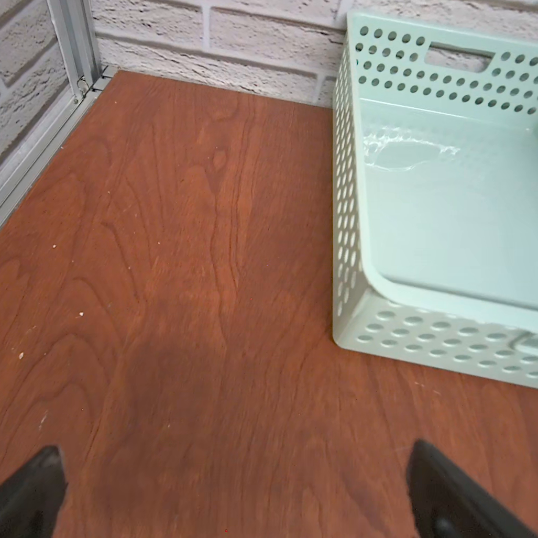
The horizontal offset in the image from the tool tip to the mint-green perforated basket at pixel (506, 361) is 156 millimetres to the right.
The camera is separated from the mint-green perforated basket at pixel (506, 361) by 206 millimetres.
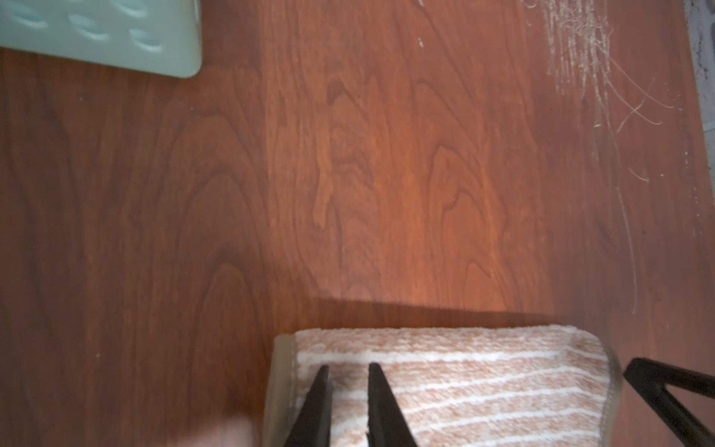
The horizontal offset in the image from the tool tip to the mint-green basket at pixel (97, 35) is 83 millimetres to the left.
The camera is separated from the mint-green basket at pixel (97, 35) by 81 millimetres.
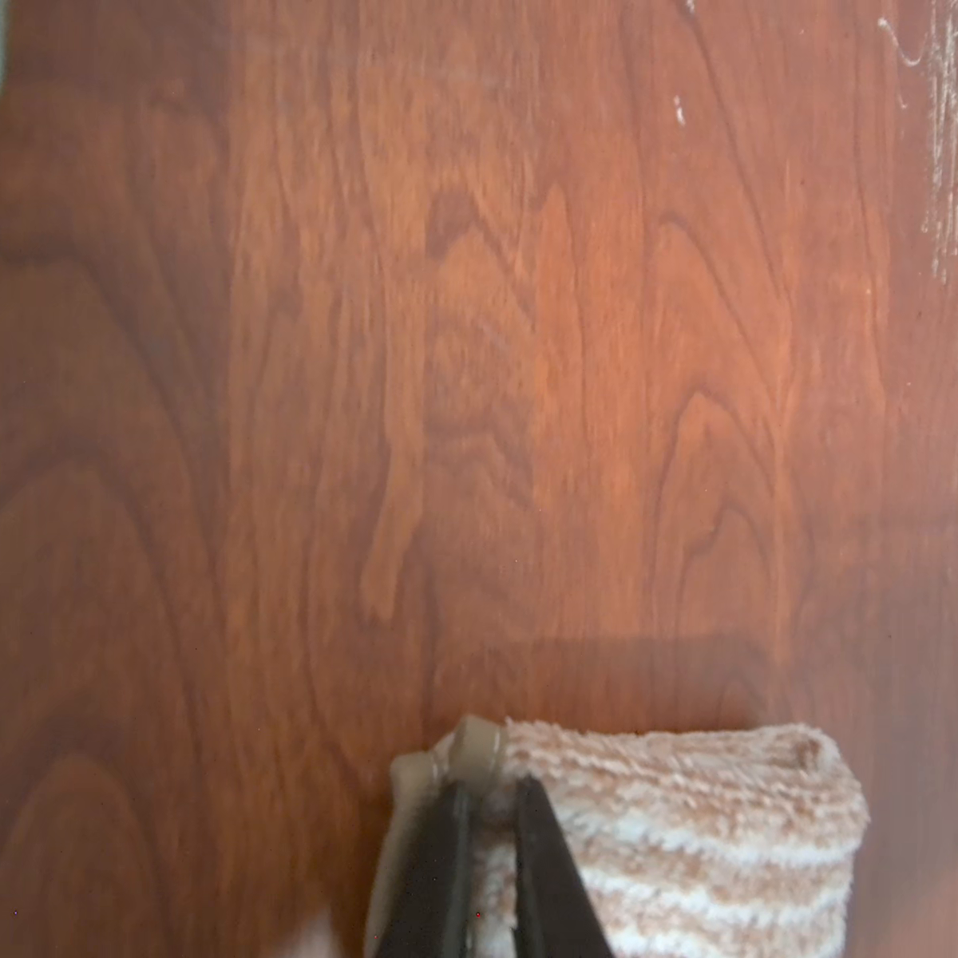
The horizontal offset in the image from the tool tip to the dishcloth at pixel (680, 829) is 34 millimetres to the right.
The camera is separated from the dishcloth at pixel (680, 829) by 101 millimetres.
